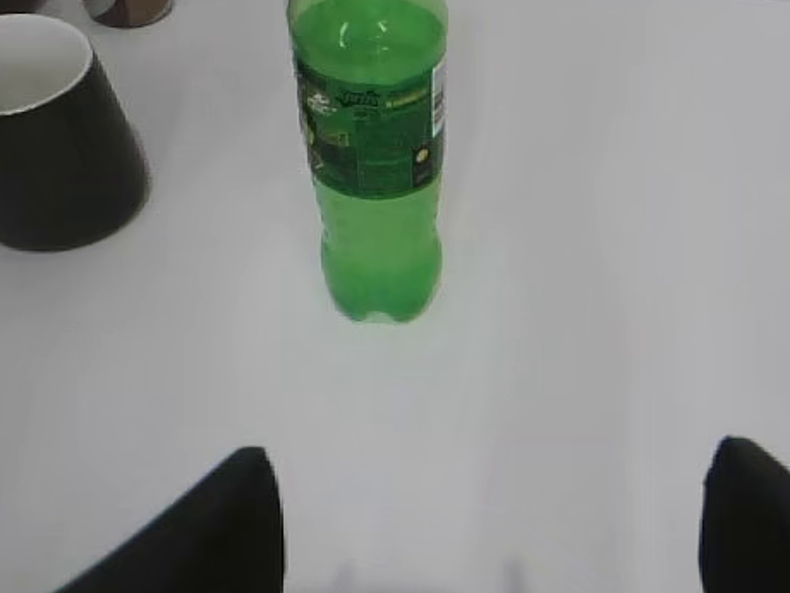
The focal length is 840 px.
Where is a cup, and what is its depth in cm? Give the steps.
Location: (50, 176)
Edge pixels: (50, 18), (50, 250)
Size in pixels = 250 − 18 = 232 px
Actual size ≈ 10.8 cm
Distance from the camera = focal length × actual size / size in pixels = 840 × 10.8 / 232 = 39.1 cm
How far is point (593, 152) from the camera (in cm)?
50.0
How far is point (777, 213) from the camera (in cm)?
48.1
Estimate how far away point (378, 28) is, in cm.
28.5
